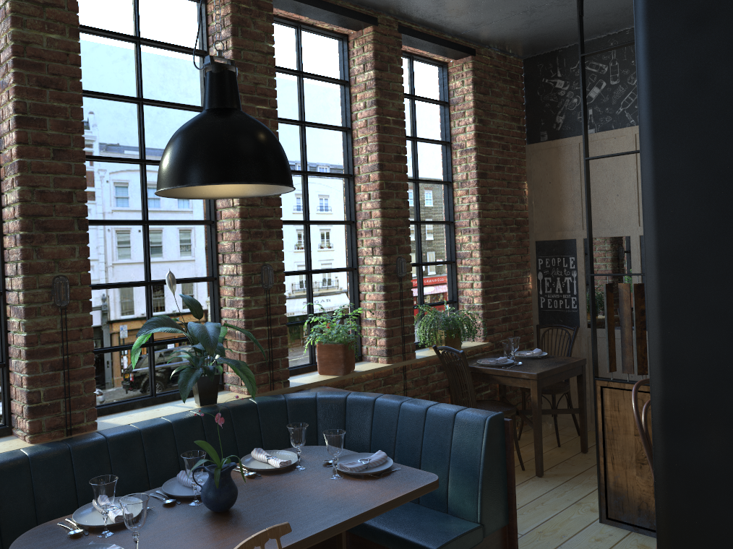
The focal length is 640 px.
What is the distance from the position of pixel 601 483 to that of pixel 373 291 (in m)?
1.84

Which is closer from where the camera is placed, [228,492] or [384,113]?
[228,492]

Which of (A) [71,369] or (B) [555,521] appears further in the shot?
(B) [555,521]

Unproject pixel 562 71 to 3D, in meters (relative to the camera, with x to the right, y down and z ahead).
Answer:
(1.69, -1.78, 5.69)

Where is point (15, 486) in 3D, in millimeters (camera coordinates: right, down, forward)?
(-1438, 875, 2523)

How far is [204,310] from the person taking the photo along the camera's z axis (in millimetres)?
3761

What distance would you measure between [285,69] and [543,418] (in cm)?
386

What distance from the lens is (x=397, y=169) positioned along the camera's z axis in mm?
4628

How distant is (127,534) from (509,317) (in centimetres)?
412

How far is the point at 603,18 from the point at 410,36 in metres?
1.53

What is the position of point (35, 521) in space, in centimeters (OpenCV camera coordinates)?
(-137, 103, 255)

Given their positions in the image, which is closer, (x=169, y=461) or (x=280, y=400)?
(x=169, y=461)

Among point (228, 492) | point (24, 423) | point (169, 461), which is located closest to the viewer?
point (228, 492)

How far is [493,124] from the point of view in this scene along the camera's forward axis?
5.56 metres

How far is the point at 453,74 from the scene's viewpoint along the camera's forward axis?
5.49 metres

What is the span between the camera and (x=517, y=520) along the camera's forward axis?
387 centimetres

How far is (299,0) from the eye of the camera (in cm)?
395

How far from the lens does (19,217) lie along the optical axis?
2730 mm

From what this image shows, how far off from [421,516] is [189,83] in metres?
2.70

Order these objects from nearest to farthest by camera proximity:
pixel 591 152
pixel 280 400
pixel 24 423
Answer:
pixel 24 423 → pixel 280 400 → pixel 591 152

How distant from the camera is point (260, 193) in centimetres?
260

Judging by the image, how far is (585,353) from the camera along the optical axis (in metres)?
5.68

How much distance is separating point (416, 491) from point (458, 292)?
312 centimetres
